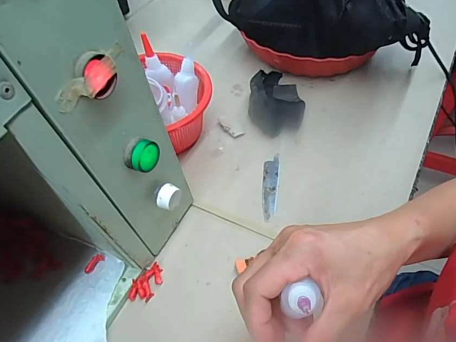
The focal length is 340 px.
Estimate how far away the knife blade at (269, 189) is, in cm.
45.6
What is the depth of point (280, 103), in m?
0.493
